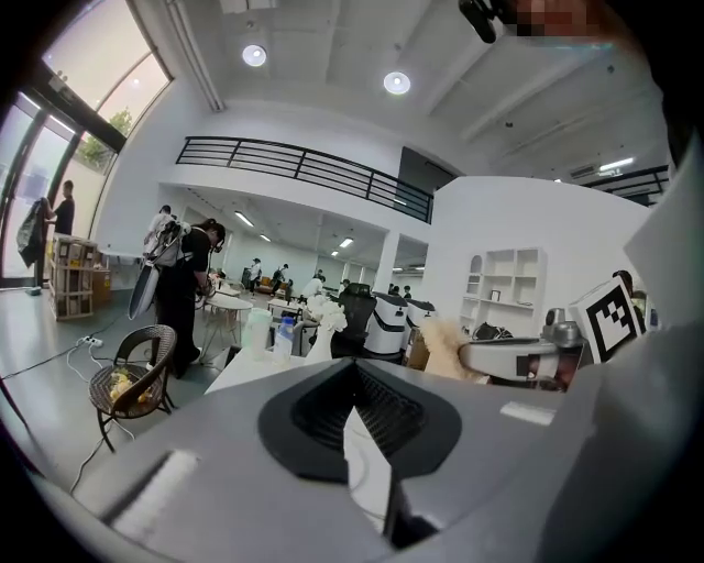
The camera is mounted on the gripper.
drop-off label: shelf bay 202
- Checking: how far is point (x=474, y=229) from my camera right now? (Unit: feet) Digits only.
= 8
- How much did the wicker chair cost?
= Can't tell the chair's price from a photo.
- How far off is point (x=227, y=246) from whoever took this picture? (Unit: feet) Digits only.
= 18
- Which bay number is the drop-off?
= Bay 202
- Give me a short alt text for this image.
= Fisheye gripper view of people working in a white hall
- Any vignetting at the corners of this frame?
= Yes, dark corners from the fisheye lens
